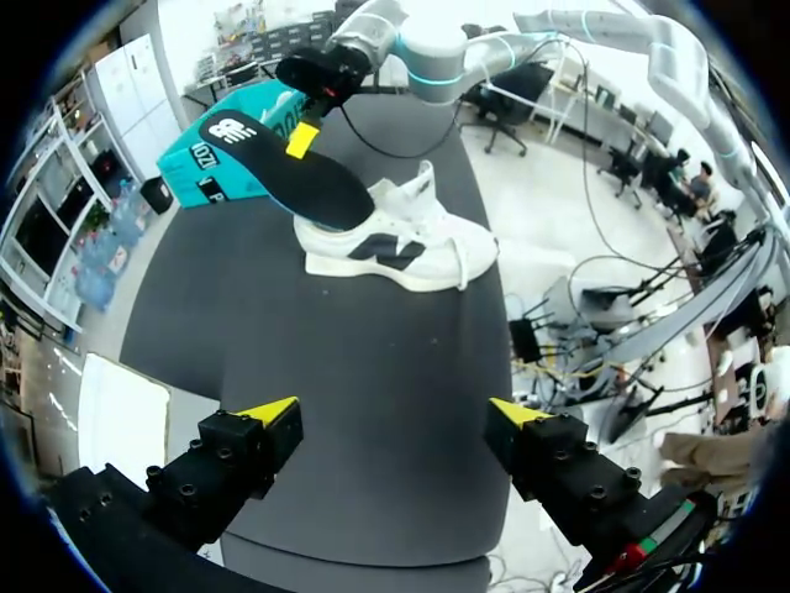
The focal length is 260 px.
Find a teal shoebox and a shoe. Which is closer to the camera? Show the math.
Teal shoebox: at (199, 172), depth: about 36.2 cm
Shoe: at (412, 243), depth: about 32.7 cm
Depths: 32.7 < 36.2
Closer to the camera: shoe
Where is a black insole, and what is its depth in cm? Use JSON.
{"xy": [314, 185], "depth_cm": 26.9}
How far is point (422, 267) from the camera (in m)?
0.340
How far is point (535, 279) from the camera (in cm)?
130.7
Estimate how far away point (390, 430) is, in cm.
28.7
